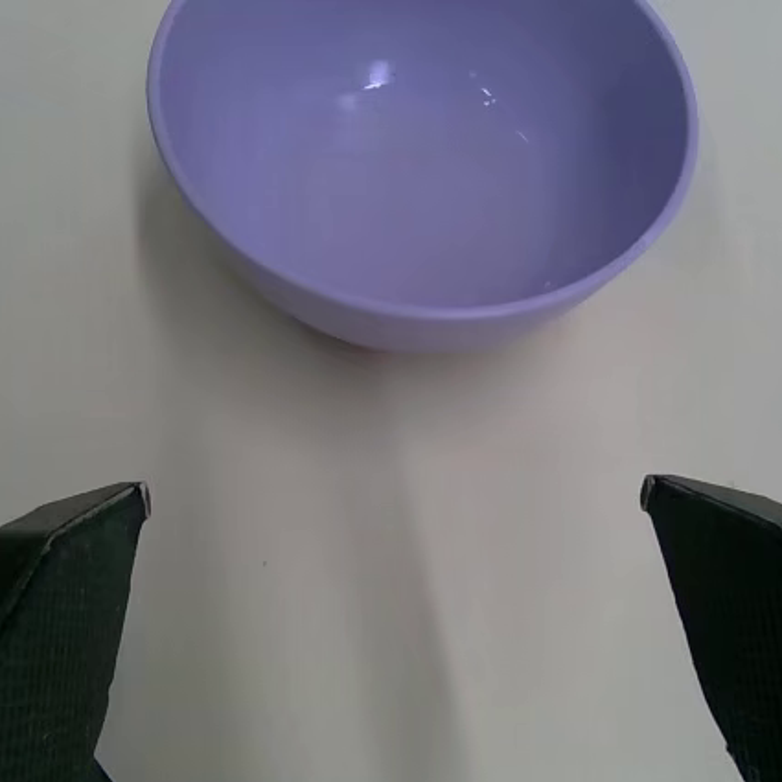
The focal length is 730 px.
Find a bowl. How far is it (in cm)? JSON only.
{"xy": [427, 173], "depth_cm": 23.1}
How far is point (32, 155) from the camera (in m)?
0.234
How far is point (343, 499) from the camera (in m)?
0.200
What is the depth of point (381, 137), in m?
0.234
